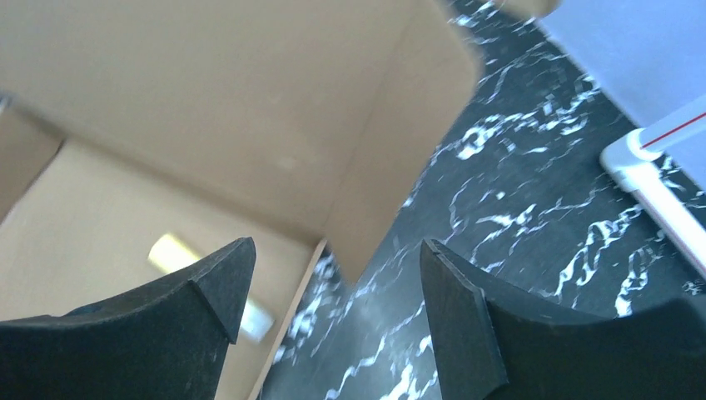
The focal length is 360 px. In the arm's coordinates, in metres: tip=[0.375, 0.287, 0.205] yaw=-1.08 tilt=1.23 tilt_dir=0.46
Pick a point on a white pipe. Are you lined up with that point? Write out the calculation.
White pipe: at (631, 153)
Where the gripper would land if it went straight down: (325, 294)
Gap right in the picture ≈ 0.292 m
Gap up in the picture ≈ 0.128 m
Picture right, in the arm's axes = (cos(yaw), sin(yaw)) = (cos(-1.08), sin(-1.08)) = (0.471, -0.882)
Picture up, in the arm's axes = (-sin(yaw), cos(yaw)) = (0.882, 0.471)
Move = gap right × picture right + gap up × picture up = 0.292 × (0.471, -0.882) + 0.128 × (0.882, 0.471) = (0.250, -0.197) m
Target = tip + move = (0.375, 0.287) + (0.250, -0.197) = (0.625, 0.090) m
Length of the move = √(0.250² + (-0.197)²) = 0.318 m
Lined up (within 0.02 m)? 0.318 ≥ 0.02, so no
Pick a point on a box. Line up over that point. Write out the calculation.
Box: at (214, 121)
Where the gripper would land if it went straight down: (325, 294)
Gap right in the picture ≈ -0.078 m
Gap up in the picture ≈ 0.098 m
Picture right, in the arm's axes = (cos(yaw), sin(yaw)) = (cos(-1.08), sin(-1.08)) = (0.471, -0.882)
Picture up, in the arm's axes = (-sin(yaw), cos(yaw)) = (0.882, 0.471)
Move = gap right × picture right + gap up × picture up = -0.078 × (0.471, -0.882) + 0.098 × (0.882, 0.471) = (0.050, 0.115) m
Target = tip + move = (0.375, 0.287) + (0.050, 0.115) = (0.425, 0.402) m
Length of the move = √(0.050² + 0.115²) = 0.125 m
Lined up before moving (within 0.02 m)? 0.125 ≥ 0.02, so no
